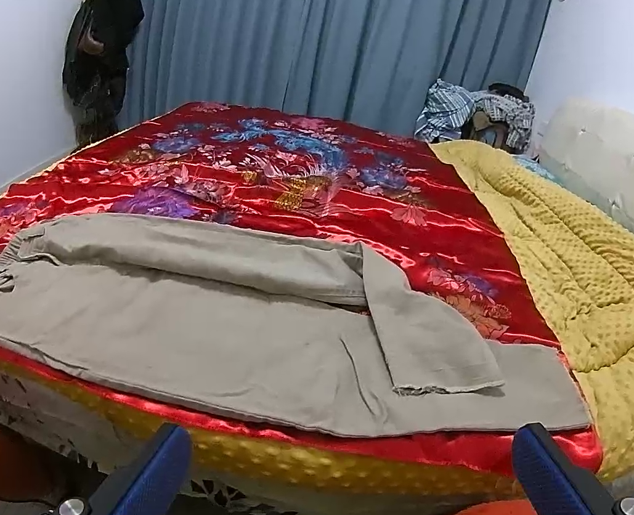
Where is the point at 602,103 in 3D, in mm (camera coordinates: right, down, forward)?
(1231, -750, 1243)

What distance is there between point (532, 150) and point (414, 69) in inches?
37.46

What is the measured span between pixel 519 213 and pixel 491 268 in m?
0.449

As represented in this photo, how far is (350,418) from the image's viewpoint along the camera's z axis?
0.359 meters

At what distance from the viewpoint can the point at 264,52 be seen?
2.477 metres

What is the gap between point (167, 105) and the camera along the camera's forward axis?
2.703 meters

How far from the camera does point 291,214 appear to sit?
77.4 centimetres

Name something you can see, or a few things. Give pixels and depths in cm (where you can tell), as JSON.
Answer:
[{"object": "red satin quilt", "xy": [283, 170]}, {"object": "yellow blanket", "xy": [578, 263], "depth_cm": 77.2}]

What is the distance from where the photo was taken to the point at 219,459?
1.105 ft

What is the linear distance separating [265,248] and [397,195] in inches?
20.04

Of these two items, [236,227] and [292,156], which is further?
[292,156]

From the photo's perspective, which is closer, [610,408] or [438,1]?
[610,408]

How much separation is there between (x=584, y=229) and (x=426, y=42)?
196.5 cm

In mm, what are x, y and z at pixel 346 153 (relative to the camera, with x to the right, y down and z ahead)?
(99, -369, 1304)

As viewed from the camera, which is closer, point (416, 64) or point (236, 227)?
point (236, 227)

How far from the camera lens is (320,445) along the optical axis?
33.8 cm

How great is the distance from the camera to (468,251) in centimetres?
76.8

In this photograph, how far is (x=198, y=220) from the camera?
700 mm
